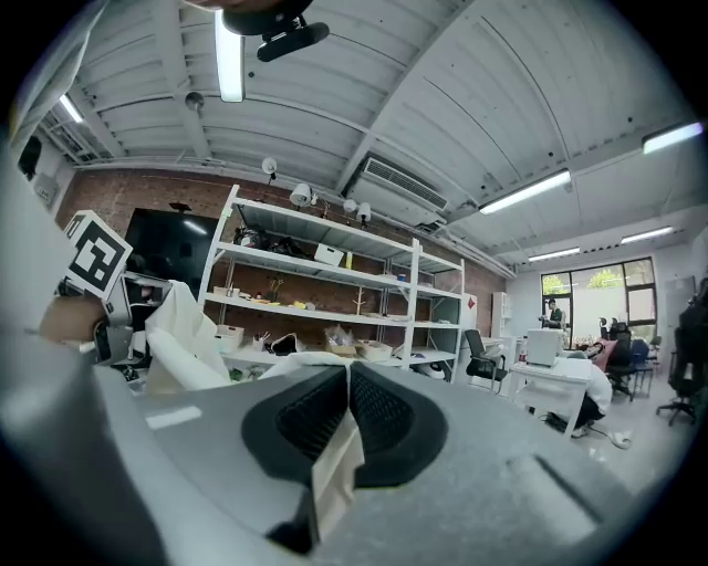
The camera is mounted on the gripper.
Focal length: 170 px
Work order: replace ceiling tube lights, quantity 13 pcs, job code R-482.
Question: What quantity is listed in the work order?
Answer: The work order lists a quantity of 13 pcs.

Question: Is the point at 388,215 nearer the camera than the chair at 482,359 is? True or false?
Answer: false

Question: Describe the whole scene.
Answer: This is a wide fisheye view of an indoor workspace, with a gripper holding some pale material in the foreground. White shelves holding assorted items stand against a brick wall, with a large dark screen to the left. On the right are desks, office chairs and big windows, under a pale ceiling with bright strip lights.

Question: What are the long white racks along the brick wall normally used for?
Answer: They are normally used for storing and organising items.

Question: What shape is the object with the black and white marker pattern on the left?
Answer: It is shaped like a cube.

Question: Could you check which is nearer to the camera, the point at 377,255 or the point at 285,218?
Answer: Looking at the point at 377,255 and the point at 285,218, the camera sits closer to the point at 285,218.

